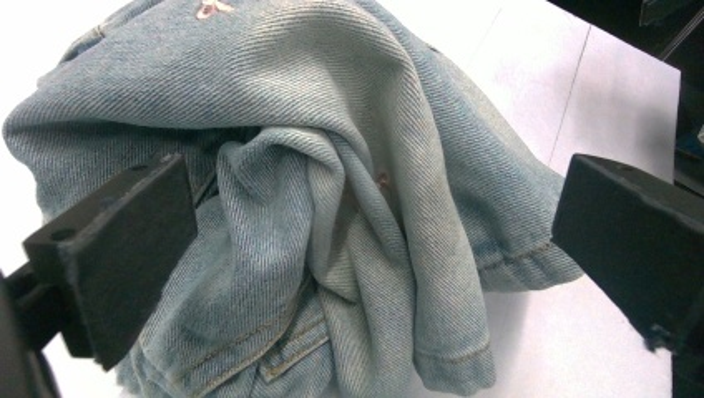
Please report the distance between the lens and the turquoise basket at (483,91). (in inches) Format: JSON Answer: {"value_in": null}
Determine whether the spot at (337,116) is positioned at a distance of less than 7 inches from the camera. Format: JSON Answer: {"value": true}
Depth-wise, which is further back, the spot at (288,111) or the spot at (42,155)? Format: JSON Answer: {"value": "spot at (42,155)"}
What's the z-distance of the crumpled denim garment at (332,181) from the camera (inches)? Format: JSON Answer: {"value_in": 4.0}
